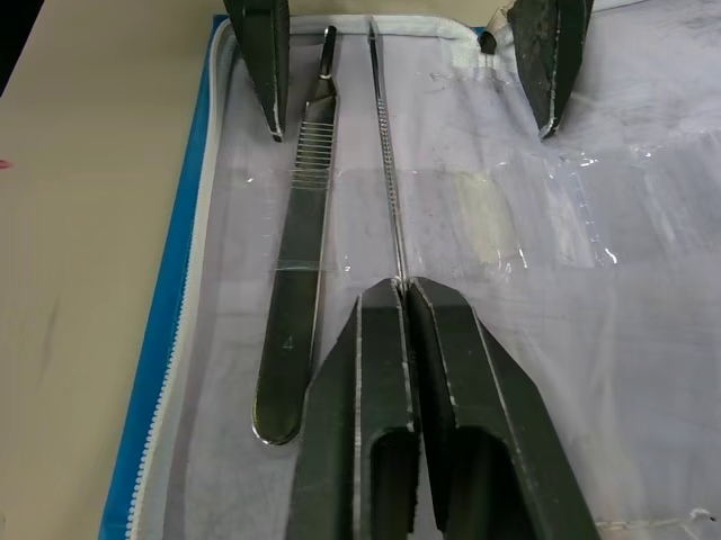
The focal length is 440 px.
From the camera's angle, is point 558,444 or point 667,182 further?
point 667,182

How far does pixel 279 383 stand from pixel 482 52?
0.377 ft

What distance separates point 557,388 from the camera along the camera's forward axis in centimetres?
9.5

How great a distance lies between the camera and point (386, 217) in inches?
4.61

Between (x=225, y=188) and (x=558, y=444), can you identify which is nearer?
(x=558, y=444)

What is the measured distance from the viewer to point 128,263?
98 millimetres

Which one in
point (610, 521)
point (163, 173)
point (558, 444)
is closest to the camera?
point (558, 444)

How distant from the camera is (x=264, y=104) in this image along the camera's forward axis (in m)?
0.11

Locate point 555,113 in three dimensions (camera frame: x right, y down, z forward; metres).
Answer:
(0.053, -0.041, 0.119)

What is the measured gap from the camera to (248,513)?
79 mm

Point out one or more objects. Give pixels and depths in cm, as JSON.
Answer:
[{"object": "thin steel probe", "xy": [388, 156], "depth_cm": 12.7}]

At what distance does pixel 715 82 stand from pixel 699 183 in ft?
0.13

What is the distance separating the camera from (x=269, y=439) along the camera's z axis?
0.08m

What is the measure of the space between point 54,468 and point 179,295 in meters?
0.04

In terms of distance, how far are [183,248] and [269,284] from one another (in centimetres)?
2.2

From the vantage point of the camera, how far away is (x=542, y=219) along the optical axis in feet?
0.36

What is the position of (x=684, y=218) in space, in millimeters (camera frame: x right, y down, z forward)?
(81, -12, 109)

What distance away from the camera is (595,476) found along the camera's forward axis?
8.3cm
